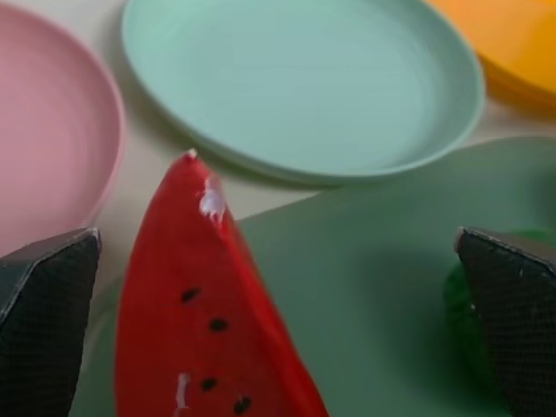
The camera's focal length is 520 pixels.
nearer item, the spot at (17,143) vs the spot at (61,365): The spot at (61,365)
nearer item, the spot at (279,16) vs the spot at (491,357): The spot at (491,357)
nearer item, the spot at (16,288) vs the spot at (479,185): The spot at (16,288)
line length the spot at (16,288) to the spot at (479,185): 0.255 m
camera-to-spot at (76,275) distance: 0.085 m
